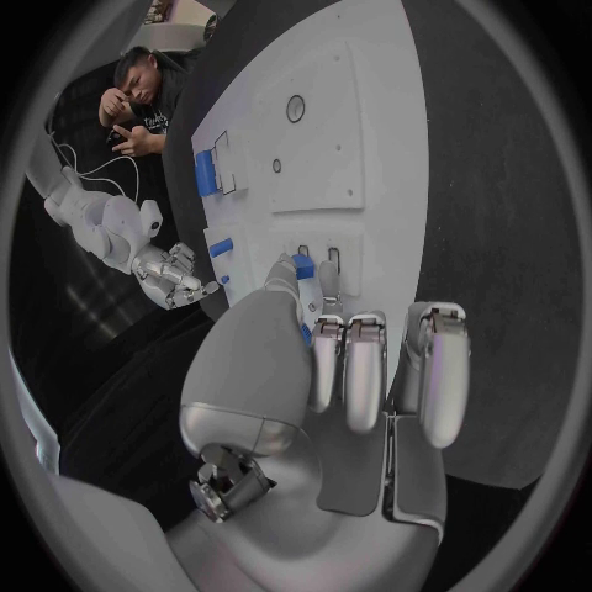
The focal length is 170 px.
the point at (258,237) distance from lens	22.6 cm.
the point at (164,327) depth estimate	99.5 cm.
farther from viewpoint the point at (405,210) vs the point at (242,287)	The point at (242,287).
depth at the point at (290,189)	15.4 cm.
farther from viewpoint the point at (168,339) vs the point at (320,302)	The point at (168,339).
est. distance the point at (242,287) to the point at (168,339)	102.0 cm.
